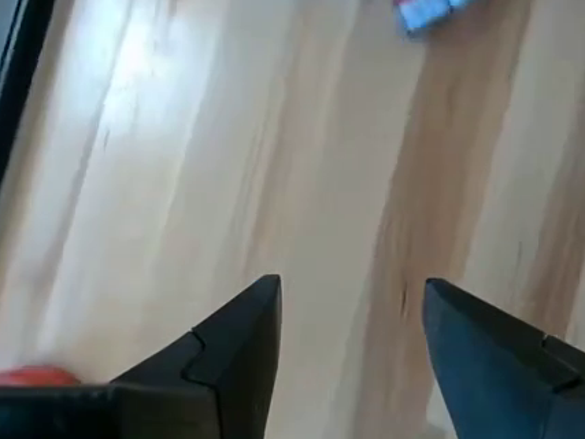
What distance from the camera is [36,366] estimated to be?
324 millimetres

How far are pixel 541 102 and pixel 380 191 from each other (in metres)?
0.083

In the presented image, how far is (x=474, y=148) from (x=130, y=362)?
0.789 feet

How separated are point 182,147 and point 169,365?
24.6 cm

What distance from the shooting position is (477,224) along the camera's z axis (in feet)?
0.647

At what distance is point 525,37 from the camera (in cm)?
19.9

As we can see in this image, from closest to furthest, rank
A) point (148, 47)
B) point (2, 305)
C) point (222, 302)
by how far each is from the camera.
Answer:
point (222, 302) → point (148, 47) → point (2, 305)

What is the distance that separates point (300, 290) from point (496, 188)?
11.0 cm

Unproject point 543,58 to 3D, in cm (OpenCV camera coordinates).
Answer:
(11.4, -7.3, 19.4)

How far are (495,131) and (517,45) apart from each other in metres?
0.042

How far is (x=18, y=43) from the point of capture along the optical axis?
0.373 meters

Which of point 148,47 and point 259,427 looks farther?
point 148,47

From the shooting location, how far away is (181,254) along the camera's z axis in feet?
0.918

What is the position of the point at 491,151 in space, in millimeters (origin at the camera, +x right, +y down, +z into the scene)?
(92, -31, 199)

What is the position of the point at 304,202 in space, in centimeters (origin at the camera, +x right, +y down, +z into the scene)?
(0.7, -0.9, 24.3)

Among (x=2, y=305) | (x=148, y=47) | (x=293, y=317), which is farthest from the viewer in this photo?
(x=2, y=305)

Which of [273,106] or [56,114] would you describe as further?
[56,114]

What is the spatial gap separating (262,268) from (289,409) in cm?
7.6

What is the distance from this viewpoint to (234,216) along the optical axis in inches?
10.42

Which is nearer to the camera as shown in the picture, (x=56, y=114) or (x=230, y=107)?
(x=230, y=107)

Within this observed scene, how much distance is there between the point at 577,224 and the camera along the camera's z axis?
177mm

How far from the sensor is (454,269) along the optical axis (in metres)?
0.199

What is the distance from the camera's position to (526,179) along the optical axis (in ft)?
0.623
